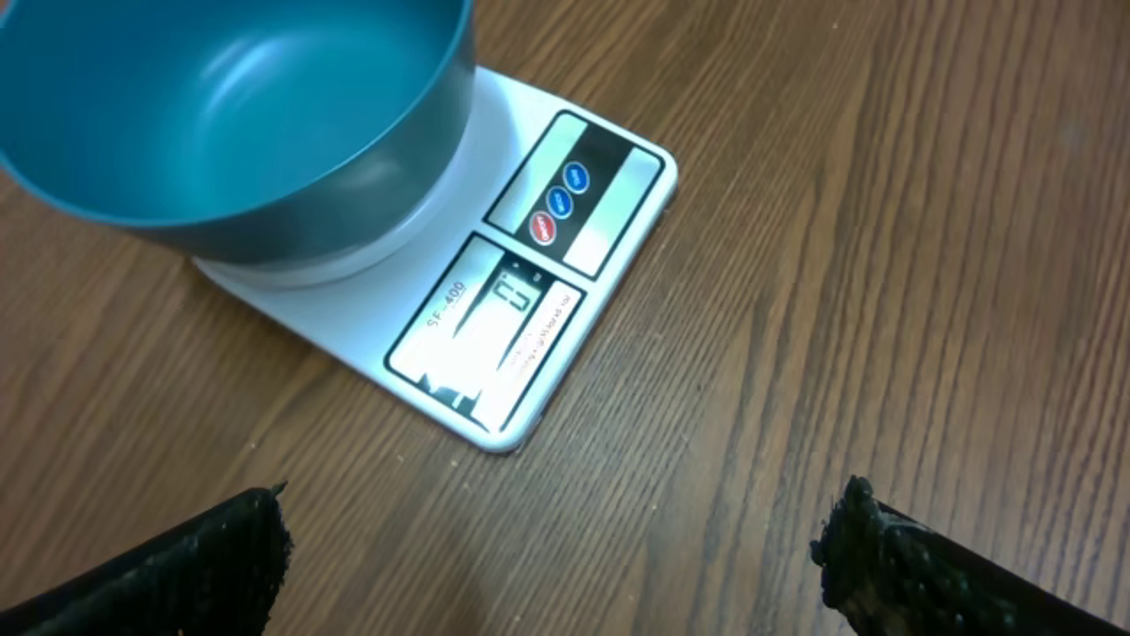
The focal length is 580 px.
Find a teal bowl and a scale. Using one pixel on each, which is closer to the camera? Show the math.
Teal bowl: at (237, 129), depth ~ 25.7 cm
Scale: at (456, 308), depth ~ 23.3 cm
Depths: 23.3 < 25.7
Closer to the camera: scale
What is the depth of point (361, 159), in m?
0.165
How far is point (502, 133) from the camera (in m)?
0.260
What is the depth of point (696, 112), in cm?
28.4
